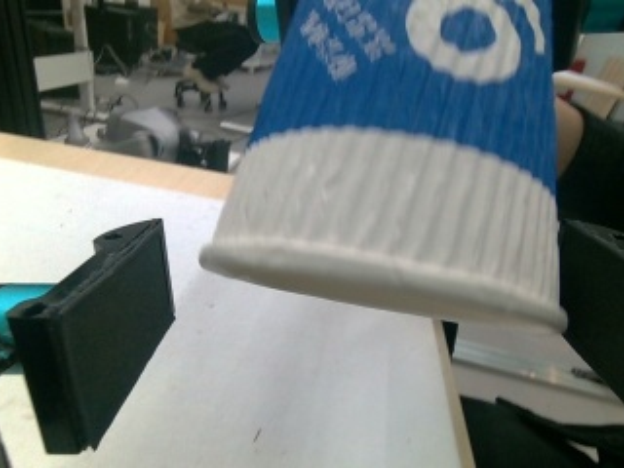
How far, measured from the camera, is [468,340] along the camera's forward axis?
137.9cm

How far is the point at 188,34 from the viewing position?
282.9 cm

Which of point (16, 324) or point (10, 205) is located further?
point (10, 205)

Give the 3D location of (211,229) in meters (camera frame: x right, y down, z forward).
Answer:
(-0.097, -0.005, 0.412)

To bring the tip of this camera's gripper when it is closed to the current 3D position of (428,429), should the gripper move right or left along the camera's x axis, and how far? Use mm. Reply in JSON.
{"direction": "right", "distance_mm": 57}

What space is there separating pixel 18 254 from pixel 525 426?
1.501 ft

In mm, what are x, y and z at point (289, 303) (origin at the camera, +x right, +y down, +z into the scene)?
(-17, 54, 331)

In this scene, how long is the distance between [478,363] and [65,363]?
140.4cm

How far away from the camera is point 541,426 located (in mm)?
385

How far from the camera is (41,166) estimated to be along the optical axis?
0.477 m

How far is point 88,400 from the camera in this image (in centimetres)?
6.8

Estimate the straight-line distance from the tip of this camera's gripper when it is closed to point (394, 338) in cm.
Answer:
21.7

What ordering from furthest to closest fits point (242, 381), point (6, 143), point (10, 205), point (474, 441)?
point (6, 143) → point (10, 205) → point (474, 441) → point (242, 381)

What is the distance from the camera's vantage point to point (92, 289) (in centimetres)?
6.9

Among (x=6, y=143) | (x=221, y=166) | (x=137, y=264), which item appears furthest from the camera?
(x=221, y=166)

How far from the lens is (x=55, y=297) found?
6.6 centimetres

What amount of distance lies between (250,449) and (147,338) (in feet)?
0.540

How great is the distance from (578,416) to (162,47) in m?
3.902

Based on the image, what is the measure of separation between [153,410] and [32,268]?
0.168m

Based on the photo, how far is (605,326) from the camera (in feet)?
0.254

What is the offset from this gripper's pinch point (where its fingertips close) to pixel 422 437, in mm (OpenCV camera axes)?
(52, 110, 128)

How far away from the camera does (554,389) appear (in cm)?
125.3

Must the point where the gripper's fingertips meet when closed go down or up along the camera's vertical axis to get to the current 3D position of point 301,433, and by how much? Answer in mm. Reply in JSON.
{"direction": "down", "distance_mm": 103}

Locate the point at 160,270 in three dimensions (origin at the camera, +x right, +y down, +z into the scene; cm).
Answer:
(-3.2, 0.8, 8.9)

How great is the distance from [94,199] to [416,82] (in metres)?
0.431

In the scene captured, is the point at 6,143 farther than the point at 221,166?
No
